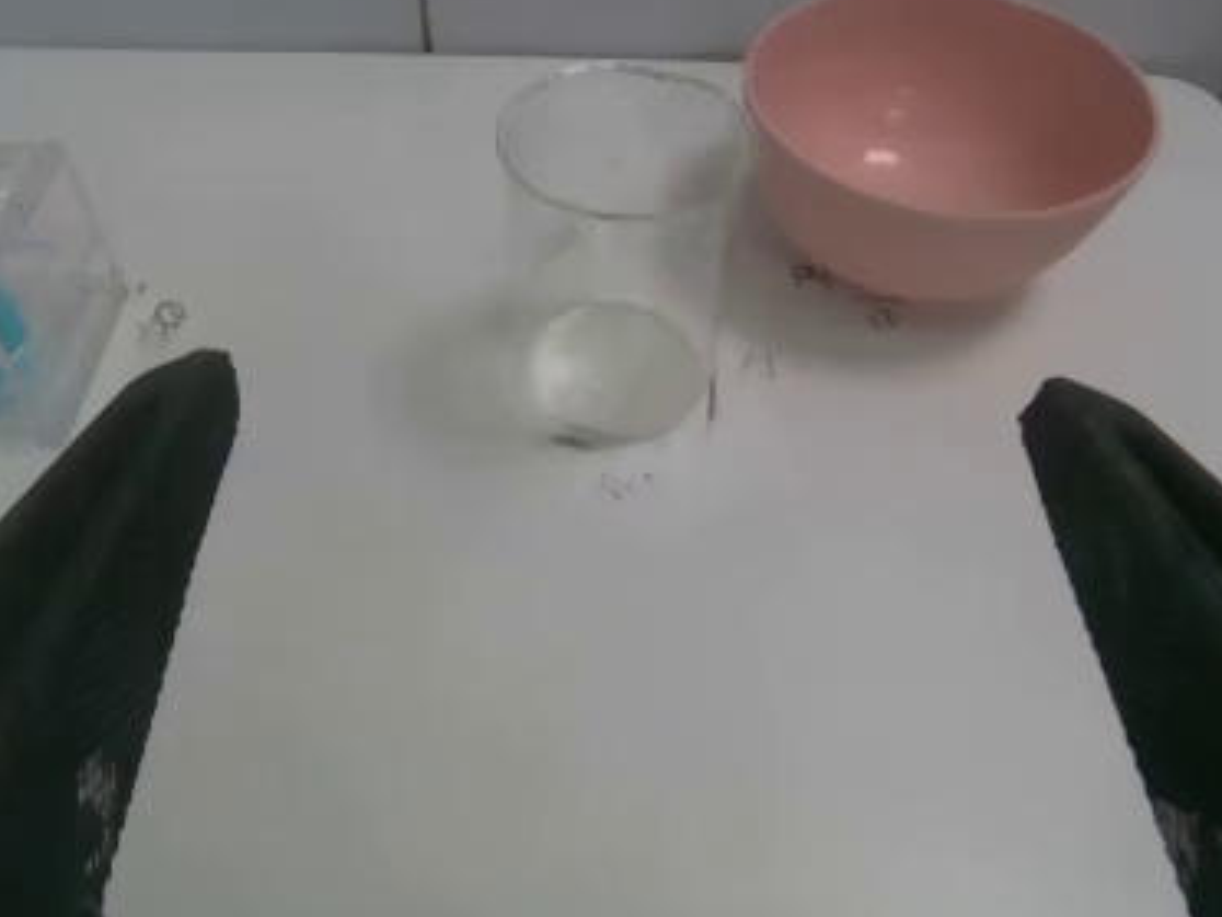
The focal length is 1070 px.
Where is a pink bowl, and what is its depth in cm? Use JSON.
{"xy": [954, 116], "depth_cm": 44.8}
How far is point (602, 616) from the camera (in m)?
0.338
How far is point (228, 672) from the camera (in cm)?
32.8
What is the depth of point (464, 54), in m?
0.538
